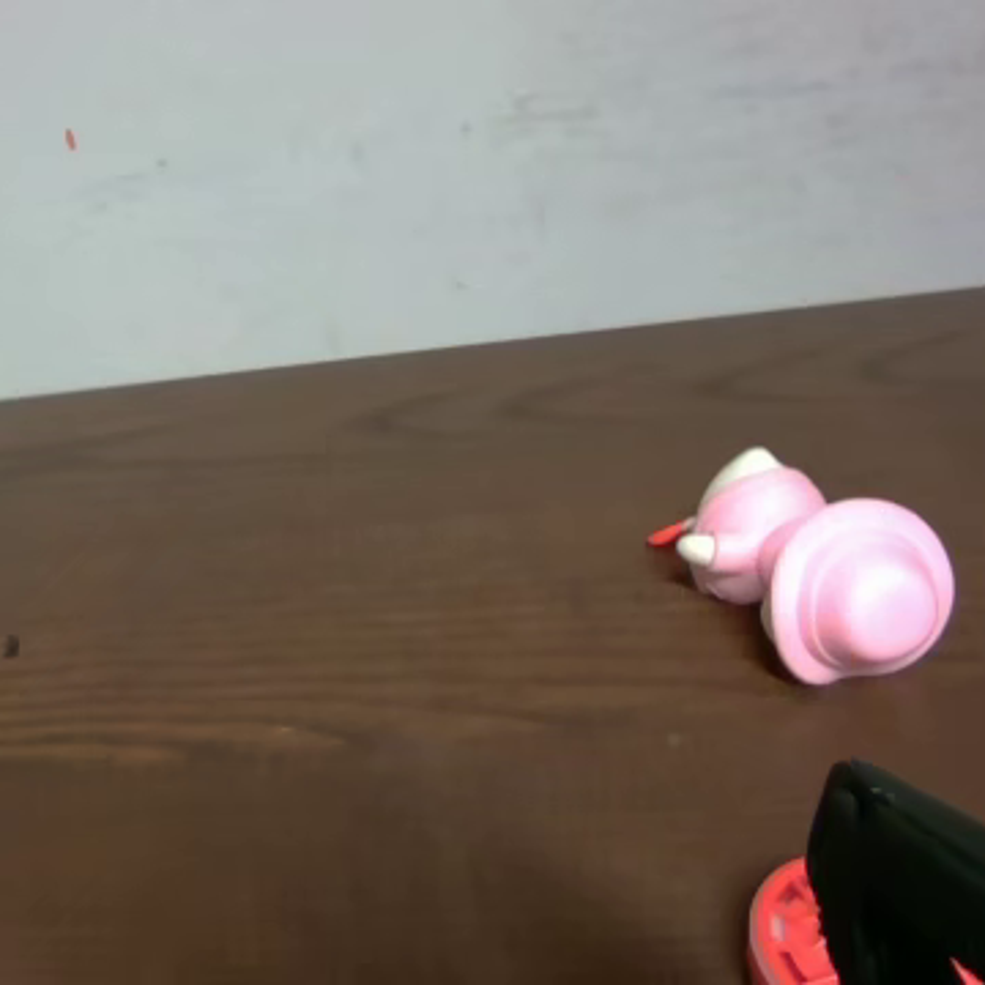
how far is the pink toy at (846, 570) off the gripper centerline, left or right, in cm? 15.6 centimetres to the right
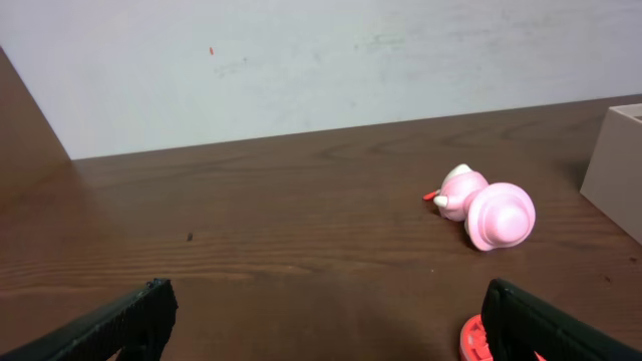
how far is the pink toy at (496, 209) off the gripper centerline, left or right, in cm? 15.7 centimetres to the right
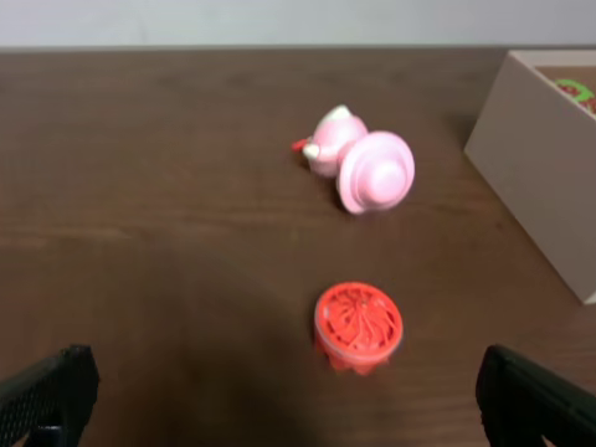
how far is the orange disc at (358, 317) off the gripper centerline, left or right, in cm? 4.7 centimetres to the right
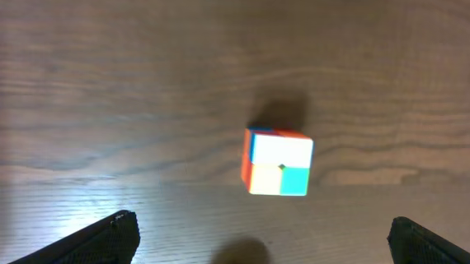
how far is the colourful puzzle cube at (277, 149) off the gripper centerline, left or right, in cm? 1.2 centimetres to the right
